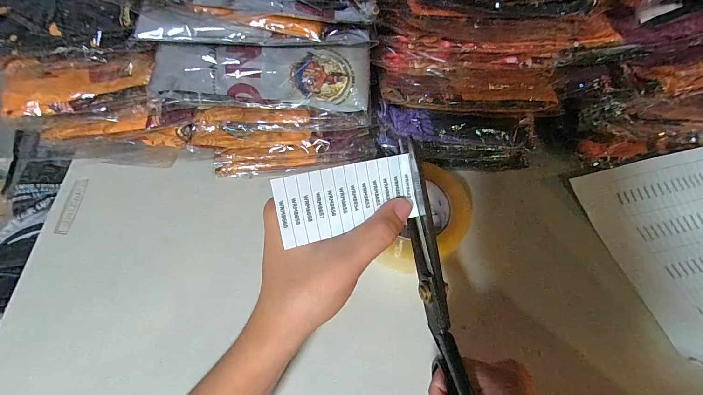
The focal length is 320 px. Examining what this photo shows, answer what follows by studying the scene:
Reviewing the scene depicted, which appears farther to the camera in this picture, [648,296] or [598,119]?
[598,119]

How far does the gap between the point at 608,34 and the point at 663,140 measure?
0.20 metres

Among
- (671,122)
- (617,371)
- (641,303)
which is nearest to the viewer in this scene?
(617,371)

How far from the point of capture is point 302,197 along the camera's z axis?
19.7 centimetres

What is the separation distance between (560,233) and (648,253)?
3.54 inches

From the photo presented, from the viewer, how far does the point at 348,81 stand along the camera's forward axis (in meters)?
0.28

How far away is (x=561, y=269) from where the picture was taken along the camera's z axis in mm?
342

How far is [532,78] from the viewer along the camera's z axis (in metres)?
0.32

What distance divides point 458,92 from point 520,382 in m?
0.26

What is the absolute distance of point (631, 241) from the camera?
359 millimetres

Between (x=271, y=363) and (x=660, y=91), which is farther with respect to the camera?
(x=660, y=91)

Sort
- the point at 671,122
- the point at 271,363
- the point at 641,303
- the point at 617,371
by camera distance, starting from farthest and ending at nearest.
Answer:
the point at 671,122, the point at 641,303, the point at 617,371, the point at 271,363

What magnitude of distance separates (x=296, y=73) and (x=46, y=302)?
1.181ft

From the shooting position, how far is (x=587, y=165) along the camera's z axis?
0.39 m

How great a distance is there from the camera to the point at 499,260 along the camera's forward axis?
0.36 meters

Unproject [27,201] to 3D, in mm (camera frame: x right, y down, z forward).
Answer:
(-555, 7, 545)

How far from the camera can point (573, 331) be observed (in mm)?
310

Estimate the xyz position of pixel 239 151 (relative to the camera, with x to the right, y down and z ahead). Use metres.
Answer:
(-0.131, -0.054, 0.372)

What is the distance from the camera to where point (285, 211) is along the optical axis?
19.3cm

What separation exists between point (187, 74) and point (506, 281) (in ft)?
1.22

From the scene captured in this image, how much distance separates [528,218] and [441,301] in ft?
0.73

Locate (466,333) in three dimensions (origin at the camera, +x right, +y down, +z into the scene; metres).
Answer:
(0.116, 0.137, 0.320)
